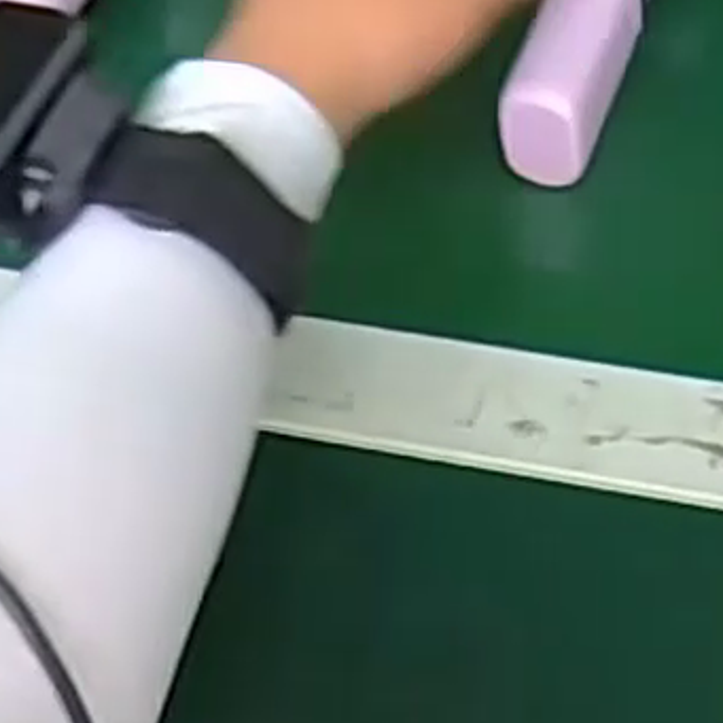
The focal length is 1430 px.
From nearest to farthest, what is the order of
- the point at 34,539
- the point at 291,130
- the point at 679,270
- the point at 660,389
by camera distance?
the point at 34,539, the point at 291,130, the point at 660,389, the point at 679,270

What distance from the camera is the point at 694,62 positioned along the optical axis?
0.884 m

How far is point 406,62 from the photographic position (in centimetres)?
38.8

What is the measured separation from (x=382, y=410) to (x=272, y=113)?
9.5cm

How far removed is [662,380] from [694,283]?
488 mm

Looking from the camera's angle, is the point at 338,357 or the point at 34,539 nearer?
the point at 34,539

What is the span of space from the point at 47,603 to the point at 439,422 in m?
0.148

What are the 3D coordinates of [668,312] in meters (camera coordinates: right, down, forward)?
(0.193, -0.031, 0.885)

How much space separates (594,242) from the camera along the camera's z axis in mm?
900

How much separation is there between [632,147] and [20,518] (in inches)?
26.24

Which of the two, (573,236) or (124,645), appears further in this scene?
(573,236)

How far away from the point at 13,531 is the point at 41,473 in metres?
0.014

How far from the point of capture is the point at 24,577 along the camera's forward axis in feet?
0.949

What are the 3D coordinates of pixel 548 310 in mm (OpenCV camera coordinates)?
(120, -33, 908)

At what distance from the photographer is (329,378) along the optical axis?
1.387 ft

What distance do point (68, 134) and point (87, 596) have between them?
0.111m

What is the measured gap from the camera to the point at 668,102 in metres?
0.889

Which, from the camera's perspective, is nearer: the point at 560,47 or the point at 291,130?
the point at 291,130

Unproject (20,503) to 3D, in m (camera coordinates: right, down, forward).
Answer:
(-0.067, 0.028, 0.294)

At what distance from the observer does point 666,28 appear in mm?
892

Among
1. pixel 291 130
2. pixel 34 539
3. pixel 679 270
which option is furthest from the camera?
pixel 679 270

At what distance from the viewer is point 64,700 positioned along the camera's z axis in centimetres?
28.8

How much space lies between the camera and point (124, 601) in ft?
1.026
